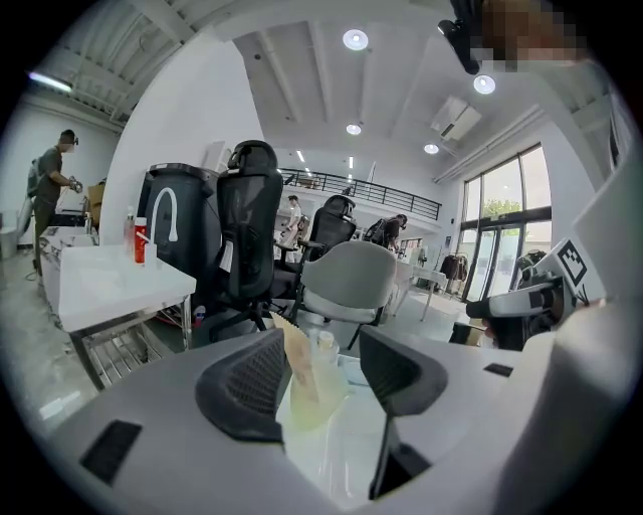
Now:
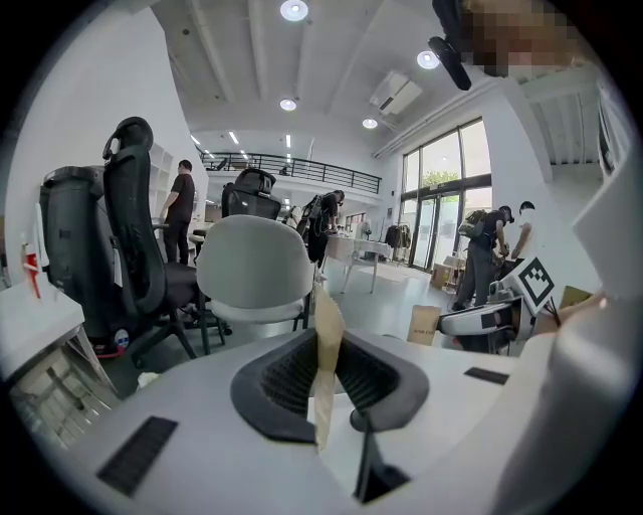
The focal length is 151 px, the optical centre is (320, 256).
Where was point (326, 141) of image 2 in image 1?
[387, 165]
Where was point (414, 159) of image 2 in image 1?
[475, 186]
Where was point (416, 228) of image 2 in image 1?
[474, 261]
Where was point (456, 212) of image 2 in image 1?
[516, 247]
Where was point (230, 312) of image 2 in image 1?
[324, 307]
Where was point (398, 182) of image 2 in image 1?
[458, 210]
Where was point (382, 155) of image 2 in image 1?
[443, 181]
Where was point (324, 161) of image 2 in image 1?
[384, 184]
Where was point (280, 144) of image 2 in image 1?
[343, 165]
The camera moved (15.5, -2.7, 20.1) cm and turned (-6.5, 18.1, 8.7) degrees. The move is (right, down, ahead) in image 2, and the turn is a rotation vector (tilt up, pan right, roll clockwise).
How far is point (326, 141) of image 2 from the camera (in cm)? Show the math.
Match in image 1: (387, 165)
Lens distortion: too large to triangulate
Depth by eye ≈ 466.0 cm
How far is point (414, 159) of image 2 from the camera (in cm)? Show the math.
Match in image 1: (475, 186)
Lens distortion: too large to triangulate
Depth by eye ≈ 421.3 cm
